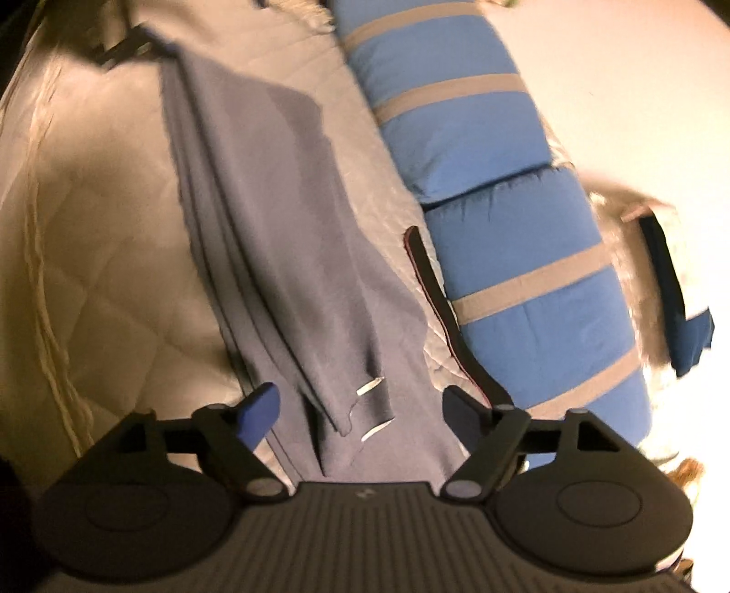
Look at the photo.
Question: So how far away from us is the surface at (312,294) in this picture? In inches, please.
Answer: approx. 8.5 in

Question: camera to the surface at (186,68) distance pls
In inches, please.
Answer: approx. 6.7 in

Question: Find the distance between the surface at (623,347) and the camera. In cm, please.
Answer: approx. 48.3 cm

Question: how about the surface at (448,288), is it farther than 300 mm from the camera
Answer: yes

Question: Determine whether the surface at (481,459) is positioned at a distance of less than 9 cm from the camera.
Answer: yes

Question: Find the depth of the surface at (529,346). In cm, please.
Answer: approx. 51.2 cm

